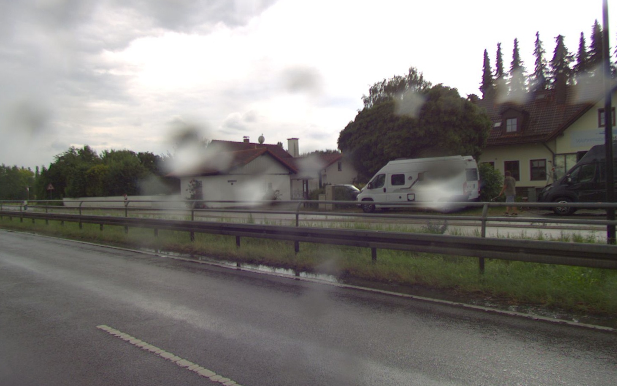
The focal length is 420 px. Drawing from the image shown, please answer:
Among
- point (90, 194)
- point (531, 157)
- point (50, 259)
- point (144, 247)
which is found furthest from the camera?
point (90, 194)

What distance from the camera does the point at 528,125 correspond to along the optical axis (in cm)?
3028

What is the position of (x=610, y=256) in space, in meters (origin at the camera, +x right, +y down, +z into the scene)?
(3.87, 0.80, 5.62)

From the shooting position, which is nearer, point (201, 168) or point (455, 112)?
point (455, 112)

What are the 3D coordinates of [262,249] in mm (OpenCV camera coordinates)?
(-1178, 1397, 10700)

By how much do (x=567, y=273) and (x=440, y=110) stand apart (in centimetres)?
1773

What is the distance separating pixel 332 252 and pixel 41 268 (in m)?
6.18

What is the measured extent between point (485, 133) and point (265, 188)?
58.4ft

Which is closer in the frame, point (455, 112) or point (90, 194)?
point (455, 112)

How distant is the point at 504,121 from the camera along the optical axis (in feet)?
101

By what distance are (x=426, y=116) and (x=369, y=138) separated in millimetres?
3480

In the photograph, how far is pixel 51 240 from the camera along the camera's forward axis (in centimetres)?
1449

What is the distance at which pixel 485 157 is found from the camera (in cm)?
3135

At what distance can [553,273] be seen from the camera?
6.82 meters

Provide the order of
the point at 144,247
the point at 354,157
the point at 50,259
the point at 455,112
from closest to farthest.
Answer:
the point at 50,259
the point at 144,247
the point at 455,112
the point at 354,157

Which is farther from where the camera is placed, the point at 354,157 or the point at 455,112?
the point at 354,157

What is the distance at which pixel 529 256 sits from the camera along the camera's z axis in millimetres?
6122

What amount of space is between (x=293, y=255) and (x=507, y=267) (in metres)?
4.14

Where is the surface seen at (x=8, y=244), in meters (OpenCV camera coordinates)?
(-9.72, 1.62, 13.18)

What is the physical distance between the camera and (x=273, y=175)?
36194 mm

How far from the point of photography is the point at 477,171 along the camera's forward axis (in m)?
20.2

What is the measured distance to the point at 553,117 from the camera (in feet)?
98.0

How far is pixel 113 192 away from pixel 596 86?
134ft
